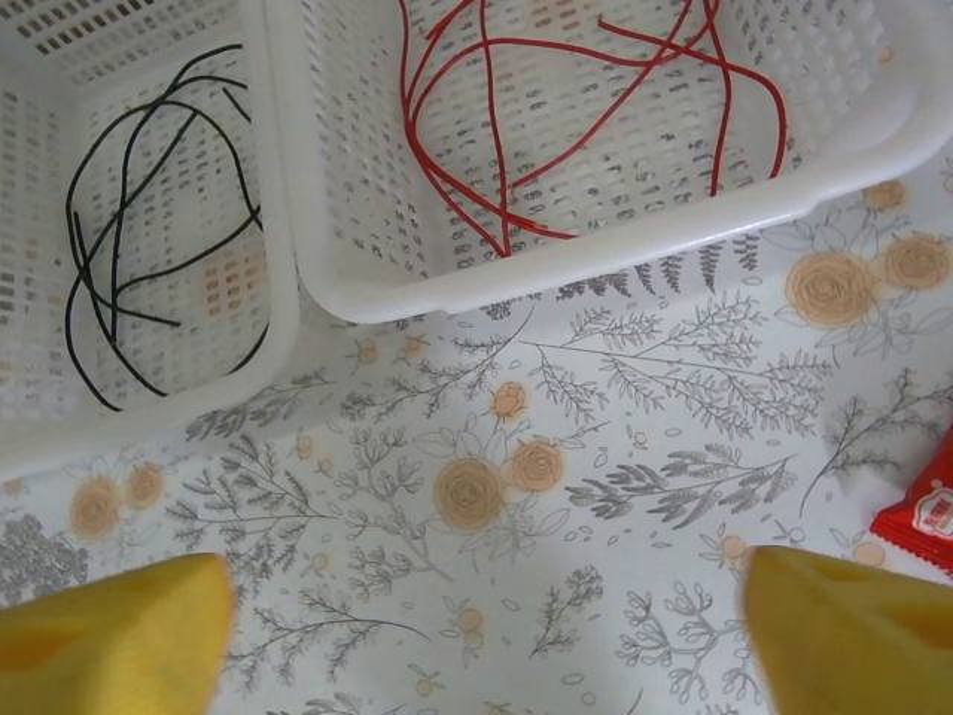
(1) What is the forward (approach-axis) distance from the jaw tips to the red packet near 923,514 (m)?
Solution: about 0.123 meters
(2) Which side would I find the red packet near 923,514 on relative to my fingers, left or right?
Solution: right
